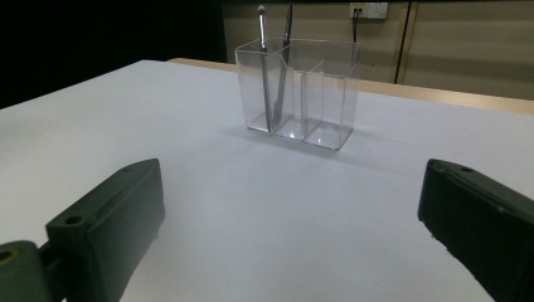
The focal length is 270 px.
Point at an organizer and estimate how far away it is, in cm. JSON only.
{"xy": [299, 77], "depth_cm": 27.4}
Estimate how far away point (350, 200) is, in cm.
23.8
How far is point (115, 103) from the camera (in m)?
0.46
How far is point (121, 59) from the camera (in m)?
1.13
